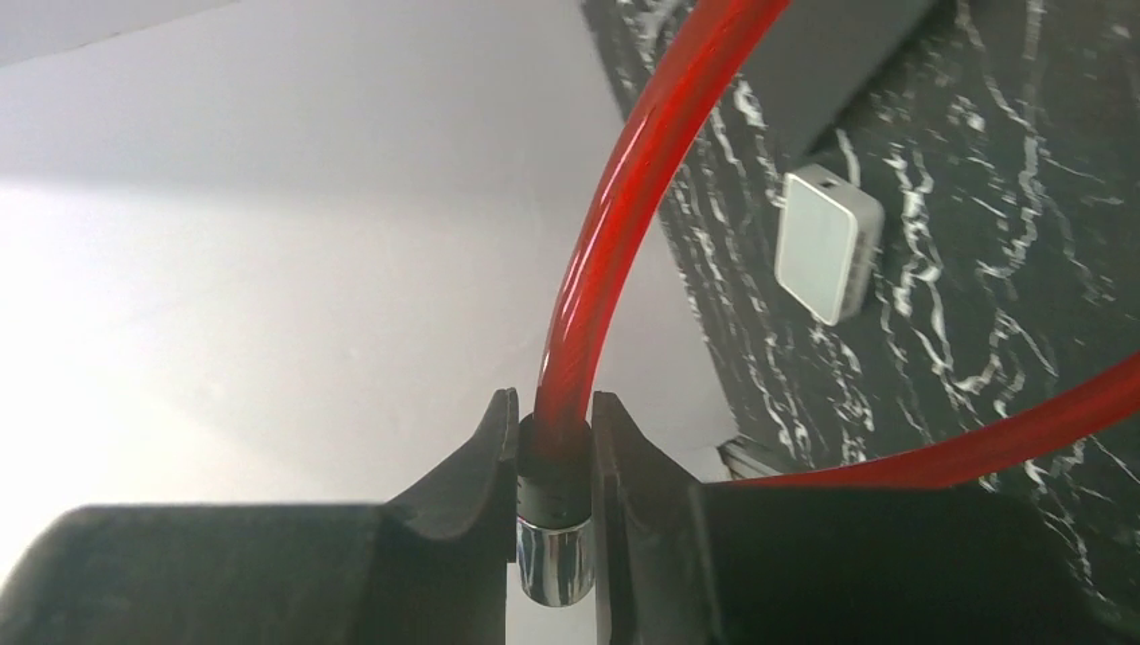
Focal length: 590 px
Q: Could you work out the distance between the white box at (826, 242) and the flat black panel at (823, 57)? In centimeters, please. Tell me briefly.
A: Close to 12.3 cm.
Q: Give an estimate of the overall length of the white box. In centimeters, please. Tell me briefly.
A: Around 11.0 cm, longest side.
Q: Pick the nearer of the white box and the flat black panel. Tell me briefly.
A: The flat black panel, I think.
